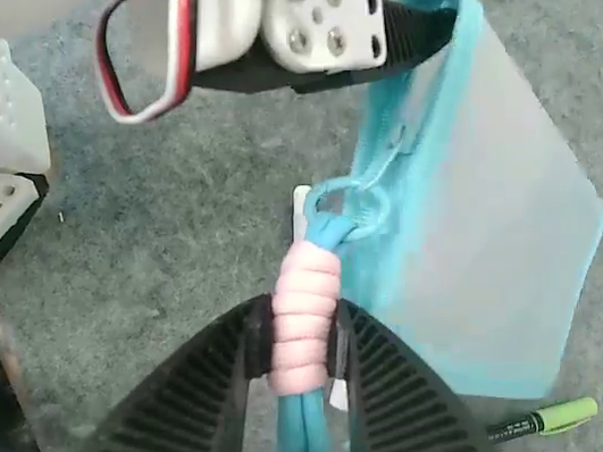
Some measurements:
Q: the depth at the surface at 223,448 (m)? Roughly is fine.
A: 0.09 m
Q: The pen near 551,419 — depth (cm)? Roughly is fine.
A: 29 cm
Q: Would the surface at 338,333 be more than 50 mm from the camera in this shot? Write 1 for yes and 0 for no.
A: 1
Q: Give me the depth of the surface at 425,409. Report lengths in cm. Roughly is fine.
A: 9 cm
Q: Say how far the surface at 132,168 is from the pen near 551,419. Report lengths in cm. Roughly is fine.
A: 28 cm
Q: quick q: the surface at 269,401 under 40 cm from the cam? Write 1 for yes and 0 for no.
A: 1
